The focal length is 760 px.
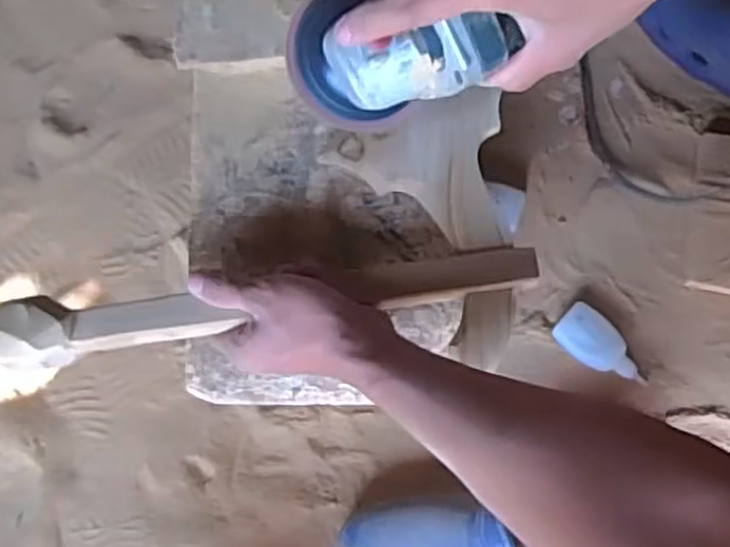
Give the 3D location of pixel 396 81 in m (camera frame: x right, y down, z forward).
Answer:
(0.018, -0.106, 0.420)

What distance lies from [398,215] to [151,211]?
31.1 centimetres

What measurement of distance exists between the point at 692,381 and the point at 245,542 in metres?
0.43

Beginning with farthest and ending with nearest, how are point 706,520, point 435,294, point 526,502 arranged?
point 435,294 → point 526,502 → point 706,520

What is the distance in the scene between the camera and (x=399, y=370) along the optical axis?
44.0 centimetres

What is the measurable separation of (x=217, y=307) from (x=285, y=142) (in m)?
0.15

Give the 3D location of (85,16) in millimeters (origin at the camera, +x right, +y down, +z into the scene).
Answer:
(-293, -273, 818)

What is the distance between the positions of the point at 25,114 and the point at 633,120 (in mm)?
620

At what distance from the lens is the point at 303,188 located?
588 mm

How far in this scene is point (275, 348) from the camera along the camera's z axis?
0.49m

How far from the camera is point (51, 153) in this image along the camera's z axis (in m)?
0.79

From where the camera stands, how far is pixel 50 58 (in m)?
0.81

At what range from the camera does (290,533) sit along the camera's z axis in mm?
690

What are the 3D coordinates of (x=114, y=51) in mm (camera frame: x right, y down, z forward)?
(-257, -231, 799)

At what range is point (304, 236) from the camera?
583mm

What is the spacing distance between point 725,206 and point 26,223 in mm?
677

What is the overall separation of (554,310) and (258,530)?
1.101 ft

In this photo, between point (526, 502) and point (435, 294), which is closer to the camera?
point (526, 502)

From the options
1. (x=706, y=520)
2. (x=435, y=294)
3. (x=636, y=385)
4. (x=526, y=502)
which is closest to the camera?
(x=706, y=520)

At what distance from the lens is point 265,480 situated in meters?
0.71

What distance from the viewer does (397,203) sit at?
57.2cm
